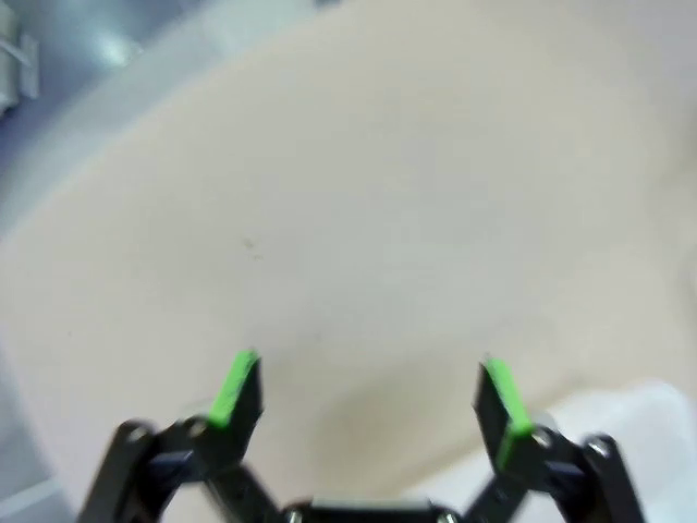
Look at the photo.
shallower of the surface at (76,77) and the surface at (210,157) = surface at (210,157)
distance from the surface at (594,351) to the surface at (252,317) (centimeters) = 28.0
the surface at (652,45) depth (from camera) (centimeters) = 29.8
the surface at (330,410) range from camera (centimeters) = 28.8
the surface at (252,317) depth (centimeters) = 29.9
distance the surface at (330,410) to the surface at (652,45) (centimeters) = 51.2
